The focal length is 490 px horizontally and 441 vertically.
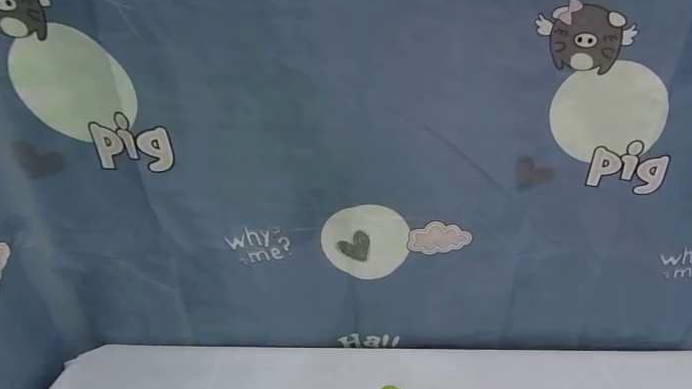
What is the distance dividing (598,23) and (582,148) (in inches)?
6.21

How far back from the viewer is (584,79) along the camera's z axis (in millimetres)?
546

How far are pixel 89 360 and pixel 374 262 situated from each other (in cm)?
45.6

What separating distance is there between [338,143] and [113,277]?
393 mm

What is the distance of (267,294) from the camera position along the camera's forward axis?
731 mm

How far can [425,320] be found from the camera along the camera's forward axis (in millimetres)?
751

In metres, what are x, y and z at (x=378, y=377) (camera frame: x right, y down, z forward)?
(0.046, 0.302, 0.694)

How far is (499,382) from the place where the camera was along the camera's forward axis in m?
0.665

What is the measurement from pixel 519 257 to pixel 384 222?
0.701 feet

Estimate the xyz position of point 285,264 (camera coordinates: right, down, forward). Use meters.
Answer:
(-0.084, 0.112, 0.706)

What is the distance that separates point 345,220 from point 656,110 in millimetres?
405

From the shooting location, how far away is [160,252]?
72.2cm

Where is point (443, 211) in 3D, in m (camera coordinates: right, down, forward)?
(0.135, 0.025, 0.666)

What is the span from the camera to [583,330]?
28.51 inches

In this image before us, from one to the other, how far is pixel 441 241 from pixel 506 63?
0.893ft

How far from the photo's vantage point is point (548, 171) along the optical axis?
0.617 metres

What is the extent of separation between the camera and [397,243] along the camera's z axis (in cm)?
68.5

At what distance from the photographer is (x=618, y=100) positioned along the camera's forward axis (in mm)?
541
